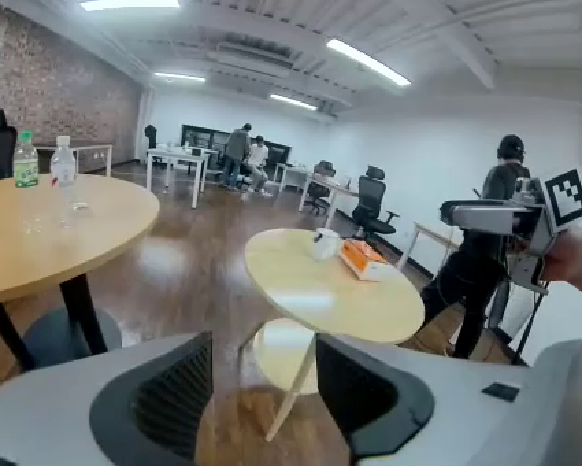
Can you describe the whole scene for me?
This is a wide view of a bright office-like room with a dark wooden floor, white walls and a brick wall on the left. Light wooden tables stand in the foreground with a few small items on them, and there are desks and chairs further back. A few people are in the room, including one in dark clothes on the right near some equipment.

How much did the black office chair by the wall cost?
I can't tell the chair's price from the photo.

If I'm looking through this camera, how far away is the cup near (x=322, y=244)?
About 0.64m.

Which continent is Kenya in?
Kenya is in Africa.

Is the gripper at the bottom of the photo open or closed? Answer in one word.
Open

